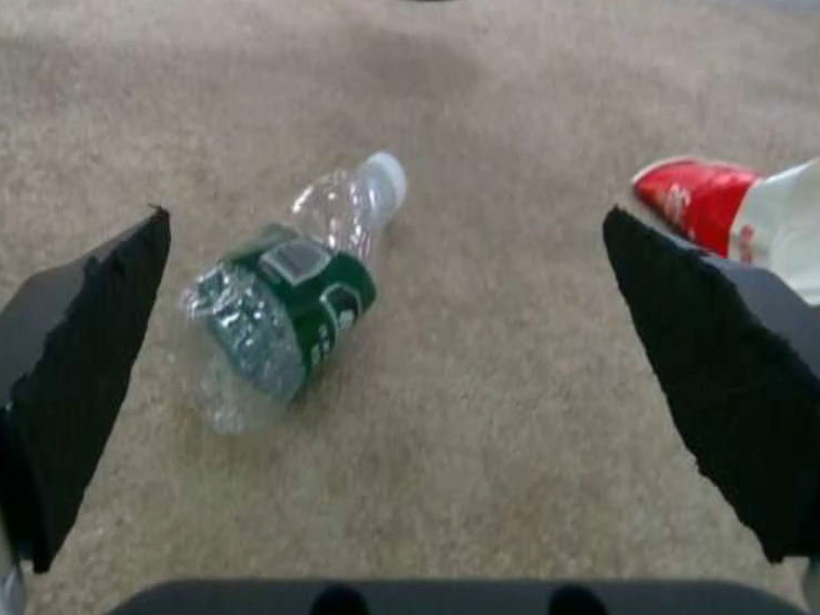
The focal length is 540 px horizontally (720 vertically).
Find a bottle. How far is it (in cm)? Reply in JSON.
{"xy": [266, 316], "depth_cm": 23.7}
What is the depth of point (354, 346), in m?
0.301
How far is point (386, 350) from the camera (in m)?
0.303
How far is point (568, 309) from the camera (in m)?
0.345
